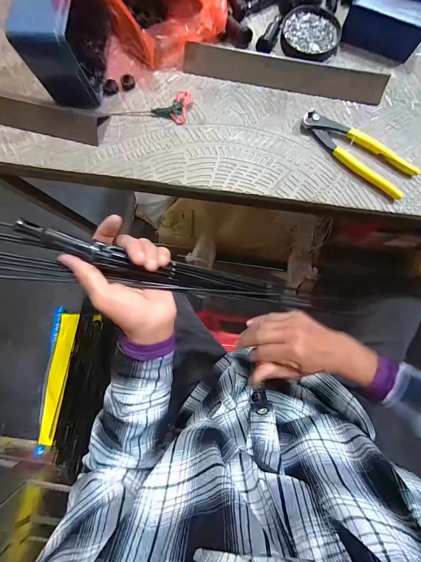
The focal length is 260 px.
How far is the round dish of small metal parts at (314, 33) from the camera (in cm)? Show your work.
Endpoints: (280, 33), (341, 33)
Actual size: about 9.1 cm
Apparent size = 341 - 280 = 61 px
Depth = focal length * actual size / apparent size = 260 * 9.1 / 61 = 38.8 cm
